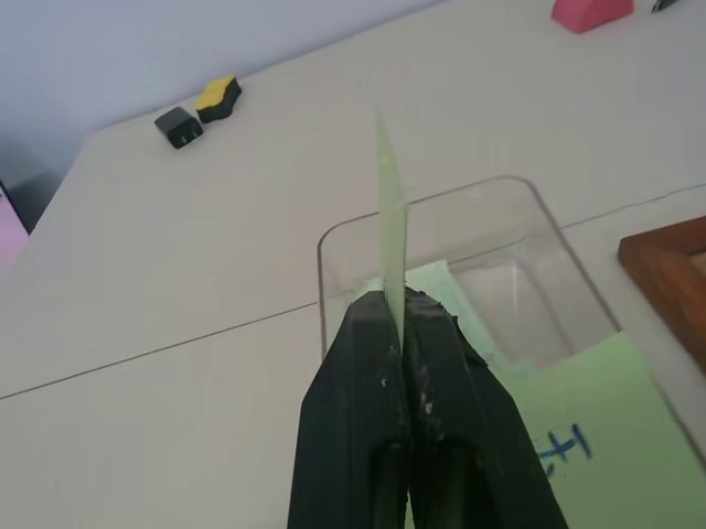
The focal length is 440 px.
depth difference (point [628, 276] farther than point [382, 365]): 165 mm
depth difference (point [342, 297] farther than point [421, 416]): 209 mm
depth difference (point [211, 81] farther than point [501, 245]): 341 mm
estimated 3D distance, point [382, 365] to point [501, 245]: 234 mm
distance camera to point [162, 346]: 304 mm
